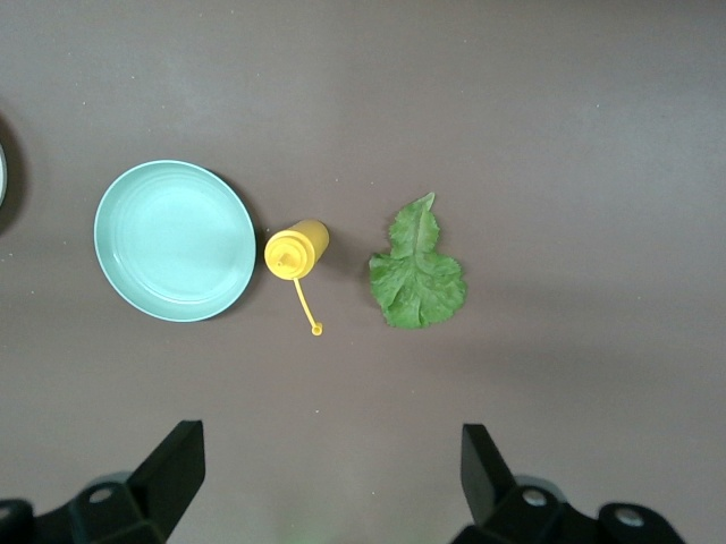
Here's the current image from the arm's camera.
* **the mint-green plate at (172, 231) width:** 7.8 inches
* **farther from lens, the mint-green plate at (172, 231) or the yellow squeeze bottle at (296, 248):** the mint-green plate
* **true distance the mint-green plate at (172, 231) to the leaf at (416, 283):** 12.2 inches
